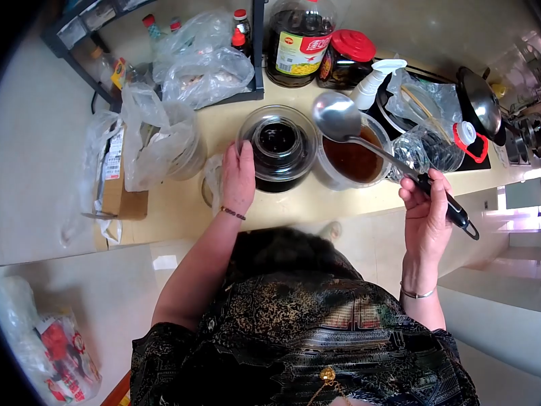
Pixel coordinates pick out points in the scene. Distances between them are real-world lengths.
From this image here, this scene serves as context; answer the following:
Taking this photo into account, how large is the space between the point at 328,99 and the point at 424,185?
0.658 feet

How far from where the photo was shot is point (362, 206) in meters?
0.521

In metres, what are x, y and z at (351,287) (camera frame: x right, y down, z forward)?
(0.101, 0.109, 0.236)

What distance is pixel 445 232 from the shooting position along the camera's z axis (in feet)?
0.627

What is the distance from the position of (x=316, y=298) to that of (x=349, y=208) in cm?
35.3

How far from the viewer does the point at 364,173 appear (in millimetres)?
454

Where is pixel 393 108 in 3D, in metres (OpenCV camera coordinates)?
(0.329, -0.264, 0.454)

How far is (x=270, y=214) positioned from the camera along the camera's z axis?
52.0 cm

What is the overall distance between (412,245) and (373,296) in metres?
0.091

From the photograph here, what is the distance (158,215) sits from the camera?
19.94 inches

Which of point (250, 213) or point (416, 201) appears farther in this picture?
point (250, 213)

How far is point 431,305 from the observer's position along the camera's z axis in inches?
8.81

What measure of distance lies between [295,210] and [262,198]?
0.301 ft

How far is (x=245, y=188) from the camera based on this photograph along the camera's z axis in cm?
32.4

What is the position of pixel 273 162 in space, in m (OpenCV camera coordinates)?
(0.005, -0.071, 0.365)

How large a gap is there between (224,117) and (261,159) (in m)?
0.279

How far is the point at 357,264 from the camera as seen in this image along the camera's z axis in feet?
4.576

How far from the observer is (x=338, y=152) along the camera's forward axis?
18.36 inches

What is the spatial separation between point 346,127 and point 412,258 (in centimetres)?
23.0
